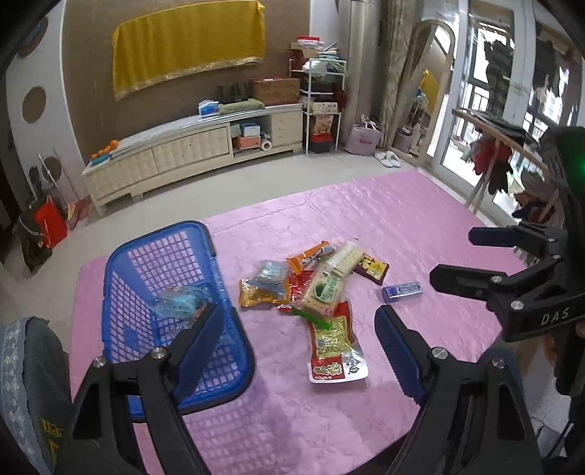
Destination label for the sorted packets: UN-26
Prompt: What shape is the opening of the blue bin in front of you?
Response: It is a rectangle with rounded corners.

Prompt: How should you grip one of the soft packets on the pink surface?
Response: Gently, without crushing it

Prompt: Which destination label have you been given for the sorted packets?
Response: The destination label is UN-26.

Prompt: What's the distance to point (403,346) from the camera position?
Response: 7 cm.

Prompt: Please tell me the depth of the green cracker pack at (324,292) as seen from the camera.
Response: Depth: 28 cm.

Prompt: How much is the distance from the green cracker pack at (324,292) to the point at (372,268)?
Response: That's roughly 9 cm.

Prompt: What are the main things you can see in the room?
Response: Blue bin, assorted packets, pink sheet, low cabinet, shelf rack, yellow cloth

